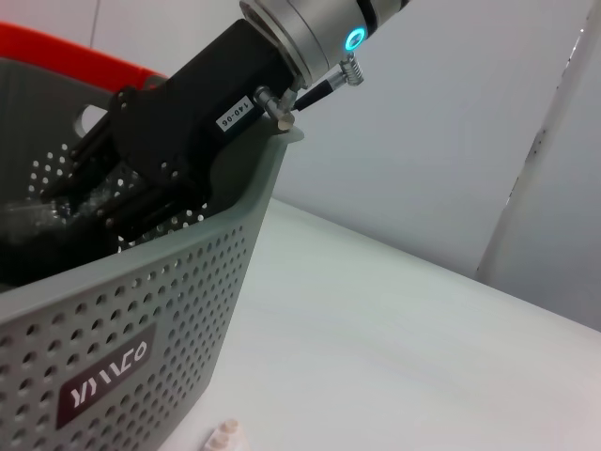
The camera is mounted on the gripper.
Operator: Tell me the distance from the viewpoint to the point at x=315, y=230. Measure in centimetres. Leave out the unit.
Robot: 79.5
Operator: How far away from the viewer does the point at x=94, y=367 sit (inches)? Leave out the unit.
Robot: 8.6
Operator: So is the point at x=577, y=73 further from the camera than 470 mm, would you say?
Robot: yes
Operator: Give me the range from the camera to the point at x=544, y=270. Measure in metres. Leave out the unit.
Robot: 0.810
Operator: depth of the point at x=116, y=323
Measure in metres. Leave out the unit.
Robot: 0.220
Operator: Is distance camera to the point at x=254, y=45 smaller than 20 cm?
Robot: no
